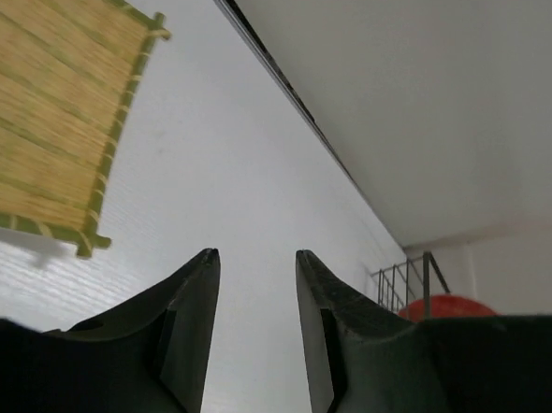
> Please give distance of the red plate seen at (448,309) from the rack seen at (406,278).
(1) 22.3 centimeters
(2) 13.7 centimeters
(1)
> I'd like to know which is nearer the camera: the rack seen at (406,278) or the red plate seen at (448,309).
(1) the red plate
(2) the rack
(1)
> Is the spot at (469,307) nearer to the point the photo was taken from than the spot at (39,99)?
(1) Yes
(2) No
(2)
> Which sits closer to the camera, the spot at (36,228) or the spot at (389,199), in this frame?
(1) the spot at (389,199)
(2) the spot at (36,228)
(2)
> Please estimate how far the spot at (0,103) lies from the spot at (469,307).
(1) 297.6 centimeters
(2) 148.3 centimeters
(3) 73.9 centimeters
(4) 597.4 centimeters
(3)
